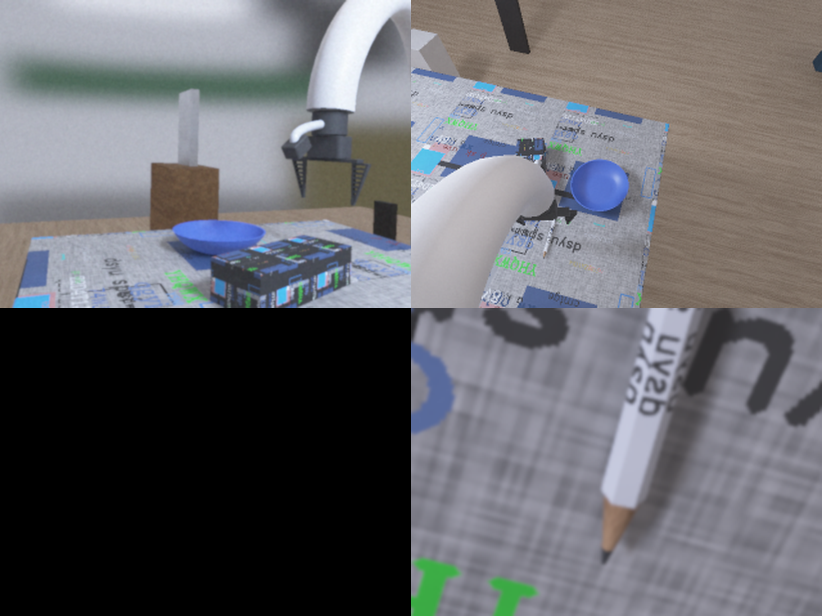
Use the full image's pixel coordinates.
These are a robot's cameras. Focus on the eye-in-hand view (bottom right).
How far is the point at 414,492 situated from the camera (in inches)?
8.61

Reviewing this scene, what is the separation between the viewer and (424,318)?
19.6 centimetres

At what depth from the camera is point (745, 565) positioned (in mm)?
227

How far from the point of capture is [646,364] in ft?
0.626

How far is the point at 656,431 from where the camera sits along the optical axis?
0.650 feet
